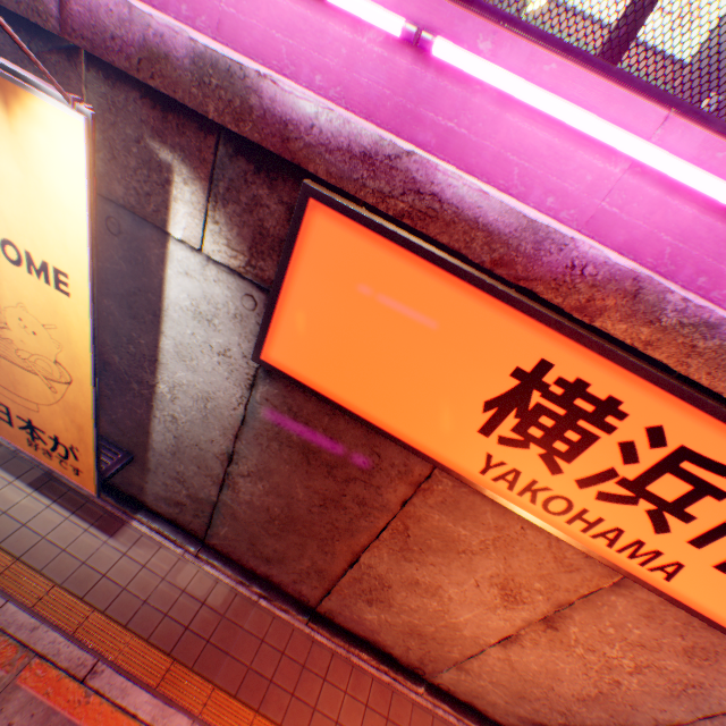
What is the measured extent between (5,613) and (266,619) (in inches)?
126

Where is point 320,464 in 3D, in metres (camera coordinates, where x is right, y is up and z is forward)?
(-0.47, -1.13, 4.04)

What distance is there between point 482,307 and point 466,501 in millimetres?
2069

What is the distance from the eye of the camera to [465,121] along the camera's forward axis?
2.46m

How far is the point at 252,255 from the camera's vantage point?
3031mm

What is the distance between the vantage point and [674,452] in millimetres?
2576

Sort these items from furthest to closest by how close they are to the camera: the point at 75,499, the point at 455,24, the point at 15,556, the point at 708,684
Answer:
the point at 75,499 → the point at 15,556 → the point at 708,684 → the point at 455,24

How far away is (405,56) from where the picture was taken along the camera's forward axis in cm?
240

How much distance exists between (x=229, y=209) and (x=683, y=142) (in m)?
3.07

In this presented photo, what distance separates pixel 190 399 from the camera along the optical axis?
166 inches

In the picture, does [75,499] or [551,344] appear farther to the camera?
[75,499]

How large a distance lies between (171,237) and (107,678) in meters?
5.26

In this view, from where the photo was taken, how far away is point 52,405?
3.94 meters

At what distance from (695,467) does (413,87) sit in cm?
331

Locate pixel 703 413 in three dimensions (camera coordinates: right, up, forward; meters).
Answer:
(2.25, -0.33, 2.40)

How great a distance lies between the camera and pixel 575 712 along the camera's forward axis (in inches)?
185

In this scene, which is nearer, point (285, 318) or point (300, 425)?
point (285, 318)

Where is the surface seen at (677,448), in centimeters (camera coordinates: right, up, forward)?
(222, -60, 256)

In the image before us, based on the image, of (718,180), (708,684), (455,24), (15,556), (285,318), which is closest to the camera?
(718,180)

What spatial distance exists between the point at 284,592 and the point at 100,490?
3.08 metres

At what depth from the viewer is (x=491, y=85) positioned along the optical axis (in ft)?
7.64

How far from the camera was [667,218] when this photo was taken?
2.36 meters
